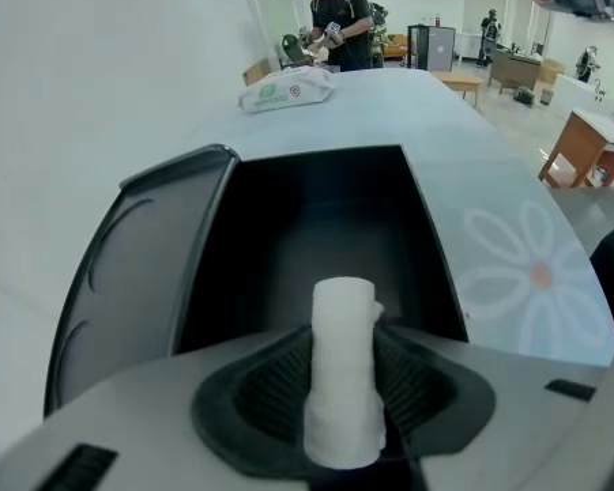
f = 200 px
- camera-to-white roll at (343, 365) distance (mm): 91
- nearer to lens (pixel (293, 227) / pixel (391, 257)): pixel (391, 257)
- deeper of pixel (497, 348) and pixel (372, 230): pixel (372, 230)
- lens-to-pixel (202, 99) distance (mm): 695
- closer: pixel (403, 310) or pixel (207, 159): pixel (403, 310)
